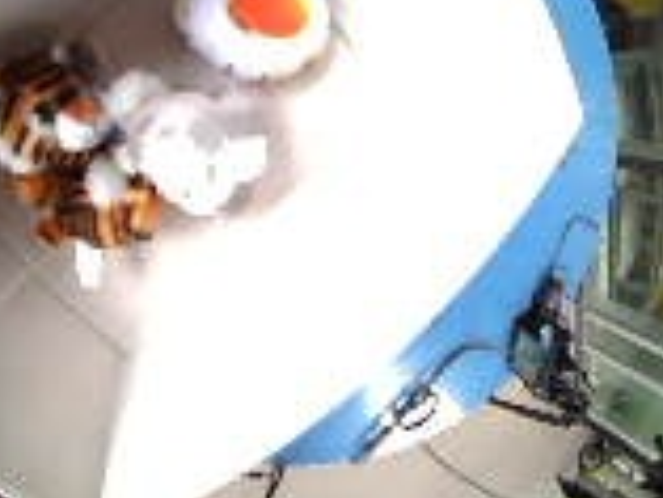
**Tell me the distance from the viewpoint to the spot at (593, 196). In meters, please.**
0.596m.

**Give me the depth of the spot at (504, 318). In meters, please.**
0.590m.

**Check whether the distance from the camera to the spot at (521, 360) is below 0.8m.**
Yes.

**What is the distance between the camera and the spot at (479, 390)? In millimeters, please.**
641mm.

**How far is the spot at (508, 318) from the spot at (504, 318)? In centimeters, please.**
1.4cm.

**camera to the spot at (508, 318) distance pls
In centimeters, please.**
59.5cm.

